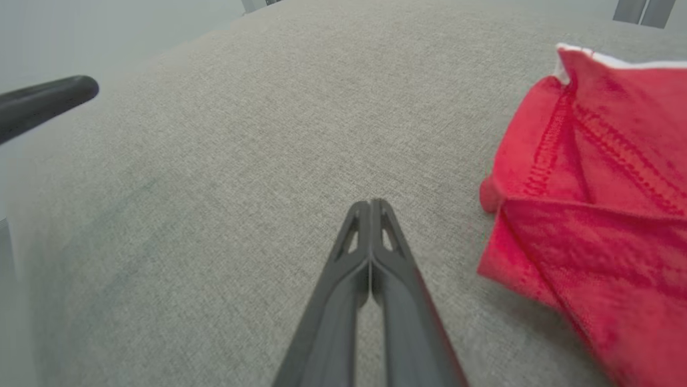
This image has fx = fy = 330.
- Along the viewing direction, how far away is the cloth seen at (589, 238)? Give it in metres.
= 0.081
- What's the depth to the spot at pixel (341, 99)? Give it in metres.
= 0.235
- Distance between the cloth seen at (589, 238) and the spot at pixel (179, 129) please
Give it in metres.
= 0.272
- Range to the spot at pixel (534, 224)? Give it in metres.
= 0.088
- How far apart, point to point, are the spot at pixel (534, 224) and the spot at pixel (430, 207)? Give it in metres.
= 0.070
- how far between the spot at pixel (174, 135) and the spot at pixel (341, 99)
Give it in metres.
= 0.134
